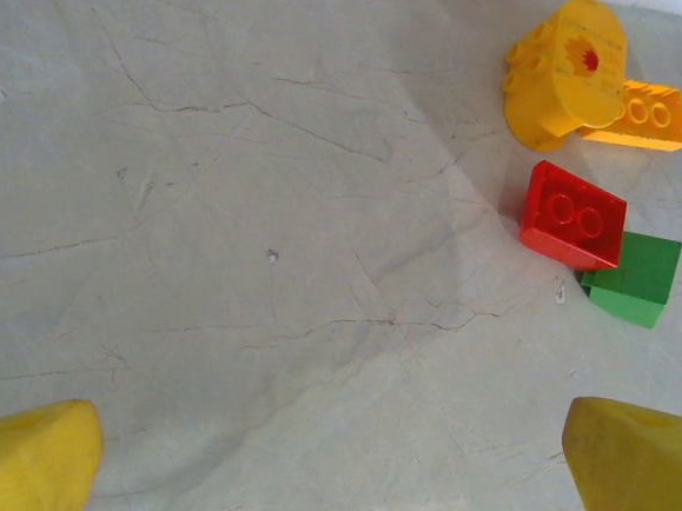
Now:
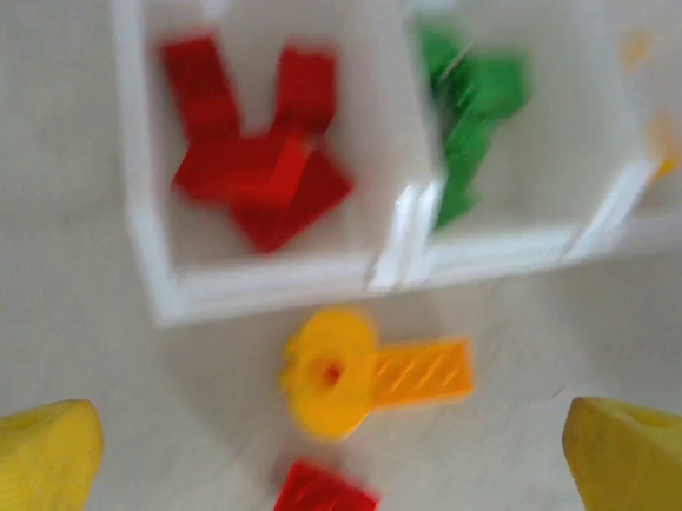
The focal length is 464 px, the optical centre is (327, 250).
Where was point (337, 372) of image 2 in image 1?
[593, 61]
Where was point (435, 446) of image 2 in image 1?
[642, 200]
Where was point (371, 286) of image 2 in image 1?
out of view
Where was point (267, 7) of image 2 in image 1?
out of view
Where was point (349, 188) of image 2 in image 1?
out of view
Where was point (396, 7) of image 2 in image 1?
out of view
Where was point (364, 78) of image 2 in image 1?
out of view
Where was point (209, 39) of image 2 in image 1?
out of view
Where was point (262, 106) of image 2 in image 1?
out of view
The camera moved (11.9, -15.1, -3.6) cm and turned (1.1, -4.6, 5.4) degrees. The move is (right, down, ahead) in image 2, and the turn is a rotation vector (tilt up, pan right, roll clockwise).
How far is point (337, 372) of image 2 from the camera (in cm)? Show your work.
Same point in image 1: (593, 61)
Lens distortion: small
Without the rotation = (593, 61) rotated by (-1.1, 4.6, -5.4) degrees = (623, 35)
Shift in y = 35 - 372 = -337 px
Pixels from centre = 35 - 250 = -215 px
Depth = (focal length * move down - pixels from centre * move ahead) / shift = (464 * (-15.1) - (-215) * (-3.6)) / (-337) = (-7006.4 - 774) / (-337) = -7780.4 / (-337) = 23.1 cm
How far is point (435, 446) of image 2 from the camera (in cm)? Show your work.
Same point in image 1: (642, 200)
Lens distortion: small
Without the rotation = (642, 200) rotated by (-1.1, 4.6, -5.4) degrees = (692, 173)
Shift in y = 173 - 446 = -273 px
Pixels from centre = 173 - 250 = -77 px
Depth = (focal length * move down - pixels from centre * move ahead) / shift = (464 * (-15.1) - (-77) * (-3.6)) / (-273) = (-7006.4 - 277.2) / (-273) = -7283.6 / (-273) = 26.7 cm
